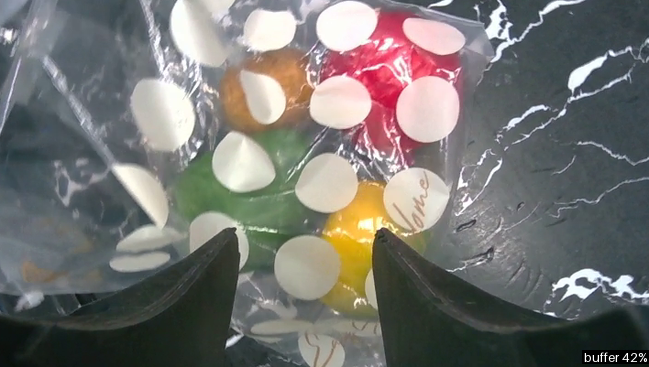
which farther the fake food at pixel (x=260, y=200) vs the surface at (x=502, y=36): the surface at (x=502, y=36)
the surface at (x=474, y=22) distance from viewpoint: 9.9 in
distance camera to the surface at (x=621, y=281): 9.3 in
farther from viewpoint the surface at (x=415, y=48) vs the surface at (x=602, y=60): the surface at (x=602, y=60)
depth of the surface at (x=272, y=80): 7.5 in
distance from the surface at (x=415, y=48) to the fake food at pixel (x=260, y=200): 3.9 in
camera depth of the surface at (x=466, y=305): 3.3 in
